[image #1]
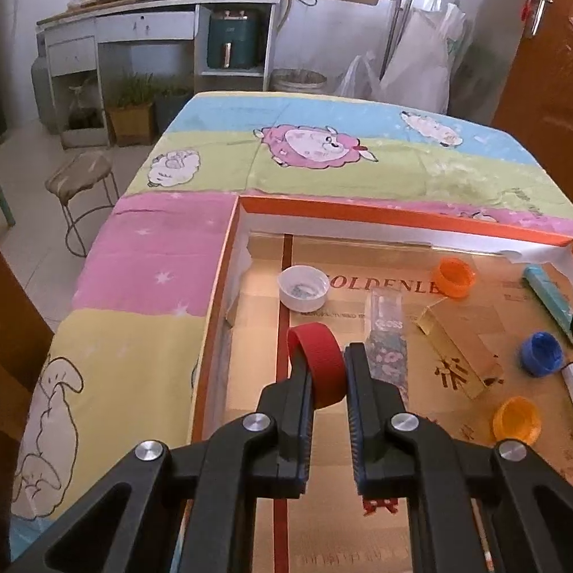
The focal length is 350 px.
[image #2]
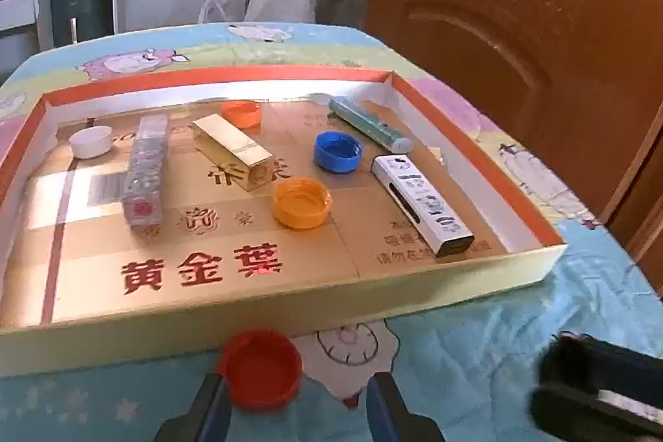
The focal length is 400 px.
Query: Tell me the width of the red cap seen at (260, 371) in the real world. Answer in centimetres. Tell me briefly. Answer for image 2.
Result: About 3.1 cm.
